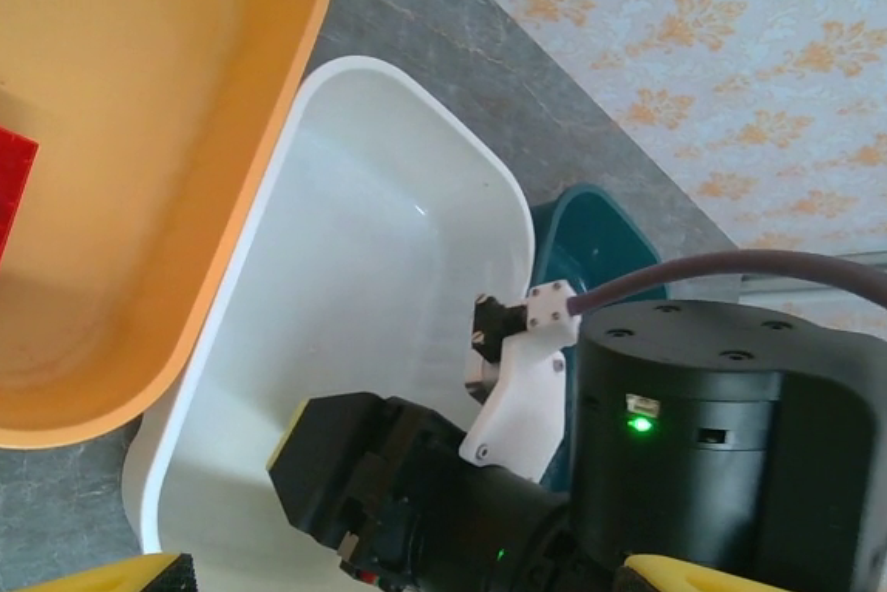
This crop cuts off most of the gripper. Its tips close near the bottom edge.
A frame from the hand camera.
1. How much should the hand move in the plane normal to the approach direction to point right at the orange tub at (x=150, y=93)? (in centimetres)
You'd move 11.0 cm left and 6.2 cm up.
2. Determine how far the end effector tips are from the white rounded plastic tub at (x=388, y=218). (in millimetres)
roughly 278 mm
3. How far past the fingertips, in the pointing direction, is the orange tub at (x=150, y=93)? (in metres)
The orange tub at (x=150, y=93): 0.213 m.
